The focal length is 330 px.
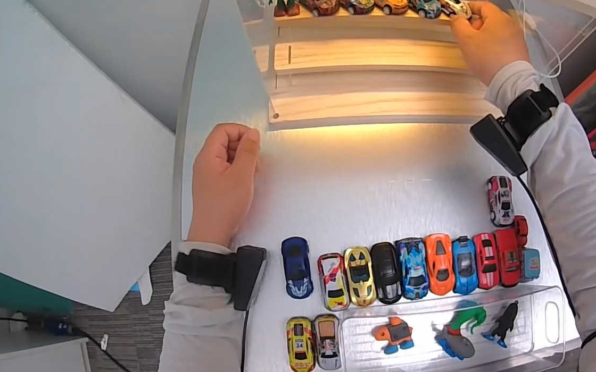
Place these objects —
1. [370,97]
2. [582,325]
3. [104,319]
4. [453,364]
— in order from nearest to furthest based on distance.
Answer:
1. [582,325]
2. [453,364]
3. [370,97]
4. [104,319]

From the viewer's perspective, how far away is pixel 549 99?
0.23 meters

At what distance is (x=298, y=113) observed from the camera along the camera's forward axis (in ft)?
1.34

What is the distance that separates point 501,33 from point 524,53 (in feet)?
0.11

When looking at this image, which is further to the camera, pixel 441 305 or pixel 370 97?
pixel 370 97

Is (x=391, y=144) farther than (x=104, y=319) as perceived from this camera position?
No

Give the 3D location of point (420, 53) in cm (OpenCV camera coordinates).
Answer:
(14.5, -17.3, 36.9)

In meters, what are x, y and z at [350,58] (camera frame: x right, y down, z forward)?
(0.057, -0.155, 0.370)

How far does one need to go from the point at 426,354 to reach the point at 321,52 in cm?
38.2

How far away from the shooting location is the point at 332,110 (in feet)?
1.34

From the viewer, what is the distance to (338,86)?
16.26 inches

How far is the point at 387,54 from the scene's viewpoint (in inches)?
14.54

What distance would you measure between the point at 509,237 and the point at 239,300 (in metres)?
0.32

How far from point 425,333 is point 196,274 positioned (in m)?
0.27

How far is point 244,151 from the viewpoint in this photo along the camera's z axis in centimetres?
34.4

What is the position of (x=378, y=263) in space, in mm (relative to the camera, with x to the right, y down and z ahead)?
(89, 85, 347)

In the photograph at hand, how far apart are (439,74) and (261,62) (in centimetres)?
23.8

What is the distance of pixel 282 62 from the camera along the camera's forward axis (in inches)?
15.11

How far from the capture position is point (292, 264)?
1.159ft

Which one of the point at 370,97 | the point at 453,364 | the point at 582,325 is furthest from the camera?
the point at 370,97

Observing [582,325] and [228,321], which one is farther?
[228,321]

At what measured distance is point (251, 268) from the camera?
0.34 meters

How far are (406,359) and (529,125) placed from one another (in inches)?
11.35
